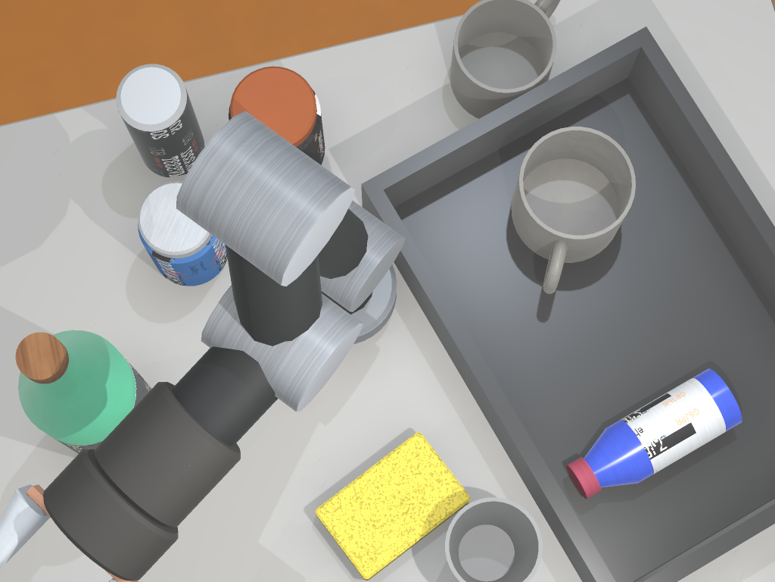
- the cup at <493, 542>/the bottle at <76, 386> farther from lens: The cup
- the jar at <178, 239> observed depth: 1.2 m
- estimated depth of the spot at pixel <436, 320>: 1.3 m
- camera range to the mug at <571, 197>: 1.4 m
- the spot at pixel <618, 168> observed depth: 1.3 m
